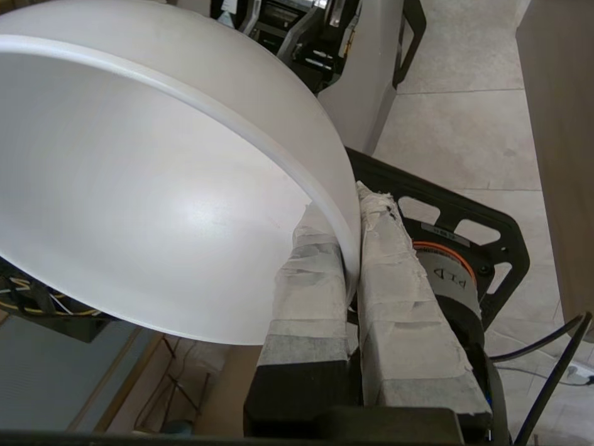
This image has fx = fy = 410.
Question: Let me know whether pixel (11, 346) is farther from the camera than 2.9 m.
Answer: No

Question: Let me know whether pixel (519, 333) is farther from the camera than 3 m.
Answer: No

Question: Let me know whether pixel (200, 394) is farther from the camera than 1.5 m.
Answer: Yes

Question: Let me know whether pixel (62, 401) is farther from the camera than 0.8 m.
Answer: Yes

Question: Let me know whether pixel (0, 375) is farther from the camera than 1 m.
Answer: Yes

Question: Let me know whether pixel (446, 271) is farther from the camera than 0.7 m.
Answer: No

